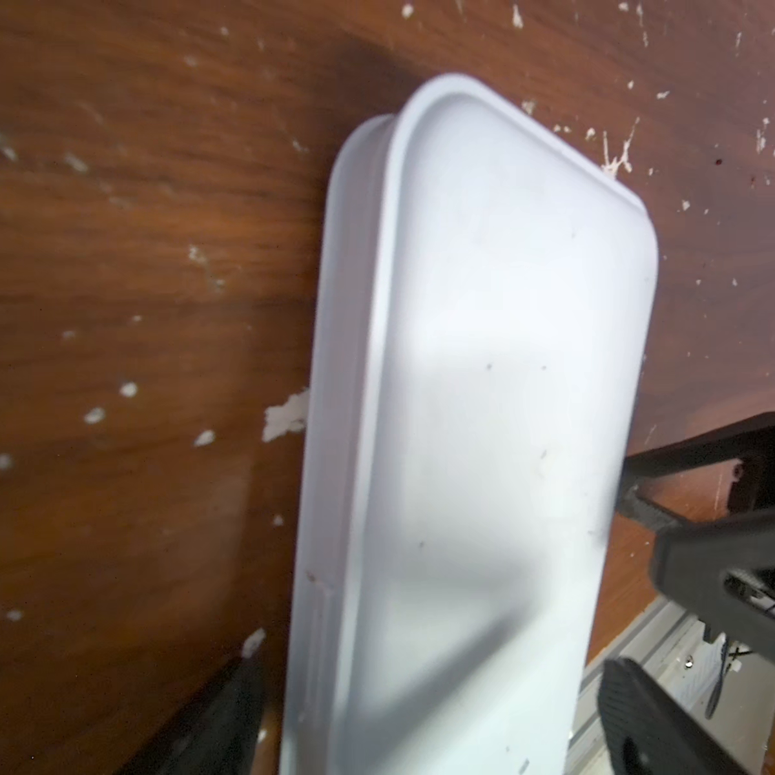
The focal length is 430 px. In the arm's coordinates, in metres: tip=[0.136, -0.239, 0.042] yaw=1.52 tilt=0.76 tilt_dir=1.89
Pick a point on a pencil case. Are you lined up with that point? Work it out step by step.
Pencil case: at (476, 403)
Where the gripper would land, going straight down: (427, 654)
Error right in the image ≈ 0.009 m
Error up in the image ≈ 0.053 m
Image right, in the arm's axes = (cos(yaw), sin(yaw)) = (cos(1.52), sin(1.52)) = (0.051, 0.999)
Image up, in the arm's axes = (-sin(yaw), cos(yaw)) = (-0.999, 0.051)
Move = error right * image right + error up * image up = 0.009 * (0.051, 0.999) + 0.053 * (-0.999, 0.051) = (-0.052, 0.012) m
Target = tip + move = (0.136, -0.239) + (-0.052, 0.012) = (0.084, -0.227) m
Distance to move = sqrt((-0.052)^2 + 0.012^2) = 0.053 m
Lined up (within 0.02 m)? 0.053 >= 0.02, so no
